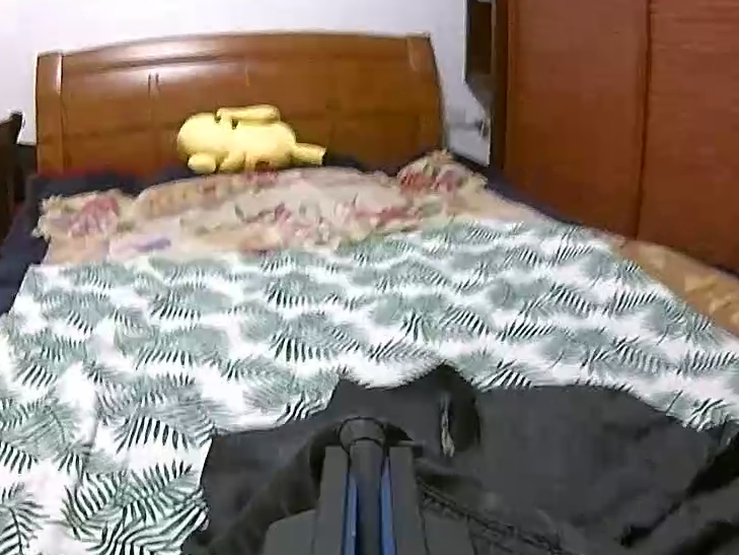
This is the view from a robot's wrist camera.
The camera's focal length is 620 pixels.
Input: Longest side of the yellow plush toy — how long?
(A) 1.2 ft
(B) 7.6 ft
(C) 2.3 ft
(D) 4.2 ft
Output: A
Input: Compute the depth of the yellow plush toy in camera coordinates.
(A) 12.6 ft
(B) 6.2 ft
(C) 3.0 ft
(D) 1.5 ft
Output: B
